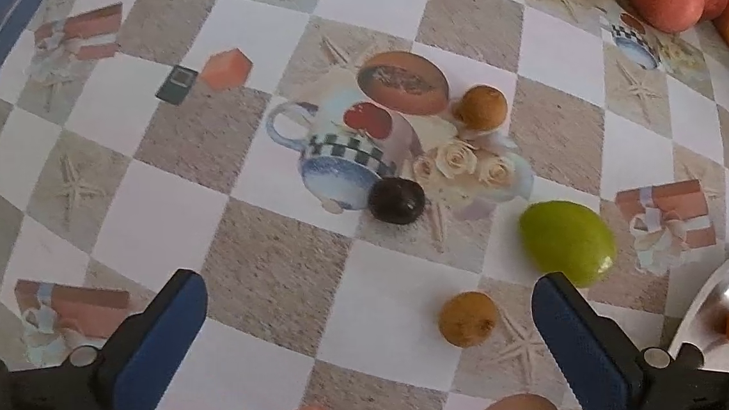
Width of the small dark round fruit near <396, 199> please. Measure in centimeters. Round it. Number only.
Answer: 3
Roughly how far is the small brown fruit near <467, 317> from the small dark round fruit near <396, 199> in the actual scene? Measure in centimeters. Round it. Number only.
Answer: 6
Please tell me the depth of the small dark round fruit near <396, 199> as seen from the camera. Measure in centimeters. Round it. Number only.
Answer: 18
